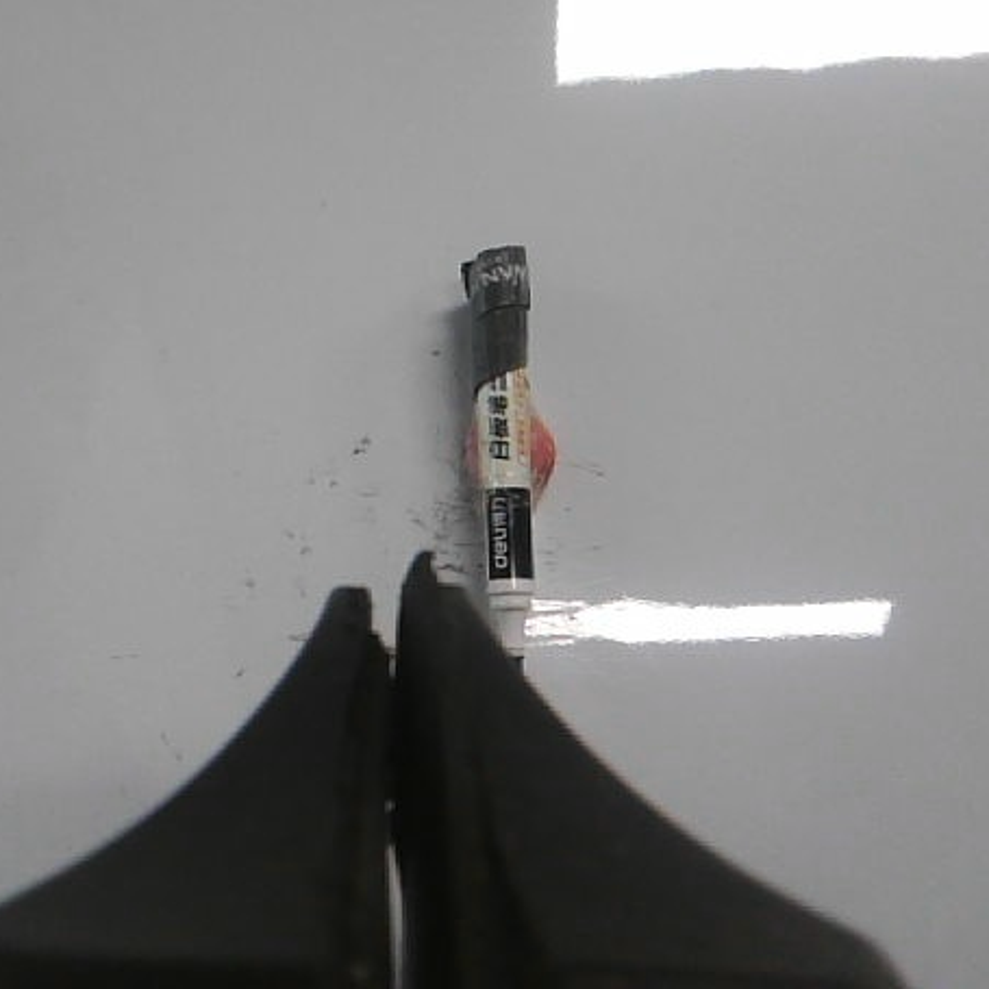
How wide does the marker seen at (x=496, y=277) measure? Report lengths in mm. 17 millimetres
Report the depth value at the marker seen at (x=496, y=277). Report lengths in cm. I'd say 34.2 centimetres.
